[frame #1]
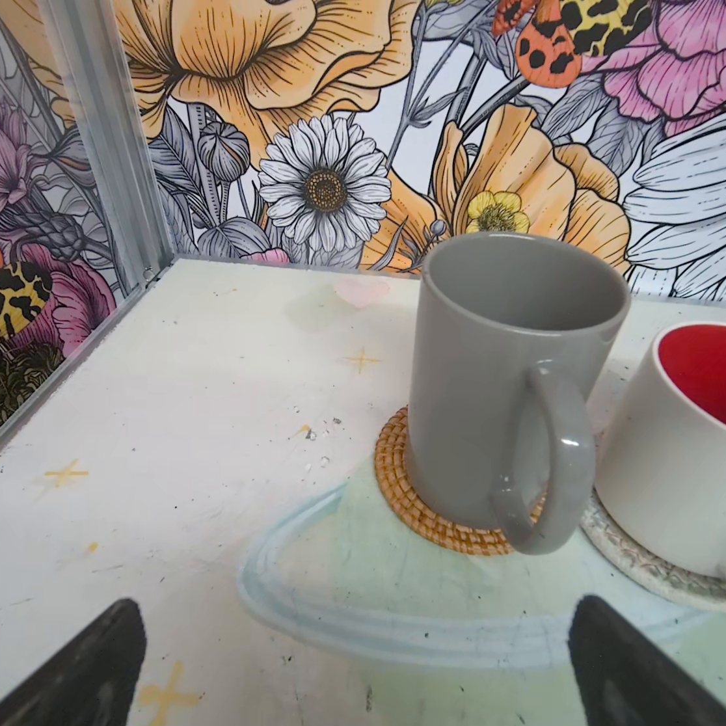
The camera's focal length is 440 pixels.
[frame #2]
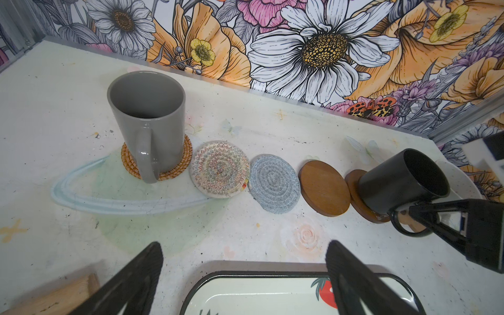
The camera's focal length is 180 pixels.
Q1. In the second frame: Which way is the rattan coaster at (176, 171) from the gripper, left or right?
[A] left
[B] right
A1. [A]

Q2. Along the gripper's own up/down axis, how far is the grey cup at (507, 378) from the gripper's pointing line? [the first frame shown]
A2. up 1.7 cm

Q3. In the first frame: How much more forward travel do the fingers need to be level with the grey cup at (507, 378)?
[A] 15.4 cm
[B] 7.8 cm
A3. [B]

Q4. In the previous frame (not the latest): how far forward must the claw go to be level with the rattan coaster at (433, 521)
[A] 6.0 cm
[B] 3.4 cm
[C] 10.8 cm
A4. [C]

